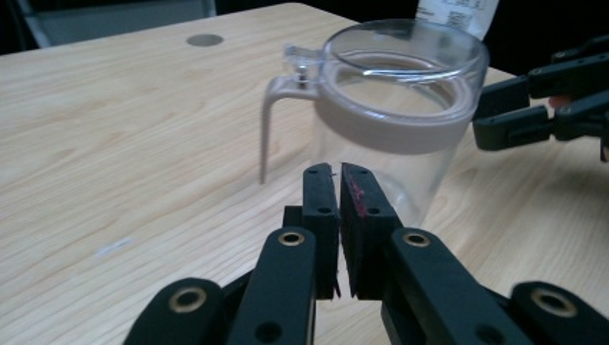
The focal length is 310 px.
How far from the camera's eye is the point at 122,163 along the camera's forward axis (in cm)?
23.8

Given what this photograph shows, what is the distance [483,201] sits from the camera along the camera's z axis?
0.745 ft

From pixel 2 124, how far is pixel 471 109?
1.171ft

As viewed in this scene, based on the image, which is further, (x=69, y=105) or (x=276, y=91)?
(x=69, y=105)

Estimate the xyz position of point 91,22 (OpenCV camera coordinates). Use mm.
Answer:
(-920, -649, 1331)

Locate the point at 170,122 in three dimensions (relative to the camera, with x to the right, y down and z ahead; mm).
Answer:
(-121, -45, 279)

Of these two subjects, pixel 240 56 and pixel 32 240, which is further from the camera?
pixel 240 56

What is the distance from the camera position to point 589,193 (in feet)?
0.790

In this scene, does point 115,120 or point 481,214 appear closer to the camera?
point 481,214

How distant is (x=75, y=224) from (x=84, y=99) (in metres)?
0.166

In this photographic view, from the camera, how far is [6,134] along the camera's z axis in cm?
25.5

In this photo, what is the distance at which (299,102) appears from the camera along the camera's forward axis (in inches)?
12.56

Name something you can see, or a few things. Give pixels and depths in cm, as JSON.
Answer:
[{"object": "jug", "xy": [388, 122], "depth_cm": 12.9}]

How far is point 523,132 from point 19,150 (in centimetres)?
35.9

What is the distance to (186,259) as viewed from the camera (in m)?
0.180

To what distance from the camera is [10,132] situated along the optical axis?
0.842ft

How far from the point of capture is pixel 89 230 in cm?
19.0

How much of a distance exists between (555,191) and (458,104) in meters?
0.165
